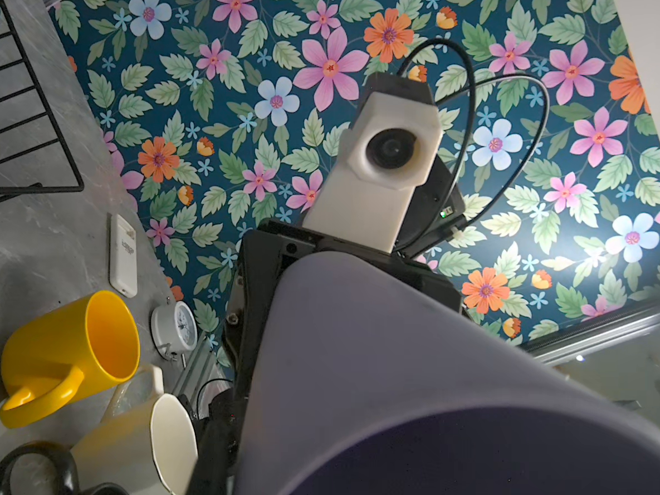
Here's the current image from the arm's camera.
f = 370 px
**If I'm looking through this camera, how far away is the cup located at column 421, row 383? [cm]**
Around 6.6 cm

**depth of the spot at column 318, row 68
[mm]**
Around 729 mm

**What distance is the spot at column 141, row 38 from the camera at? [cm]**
Around 66.8 cm

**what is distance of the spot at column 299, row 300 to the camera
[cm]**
Around 12.3 cm

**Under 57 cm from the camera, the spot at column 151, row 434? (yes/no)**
Yes

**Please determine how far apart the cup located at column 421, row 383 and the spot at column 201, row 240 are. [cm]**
Around 75.7 cm

